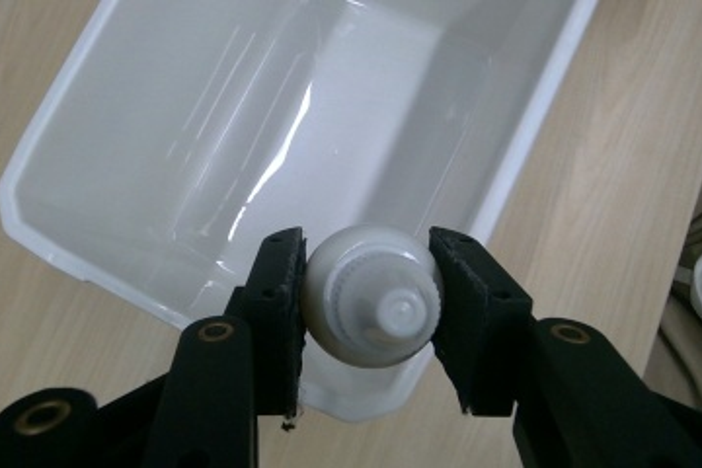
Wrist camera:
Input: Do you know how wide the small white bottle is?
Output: approx. 2.8 centimeters
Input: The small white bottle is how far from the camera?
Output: approx. 8.0 centimeters
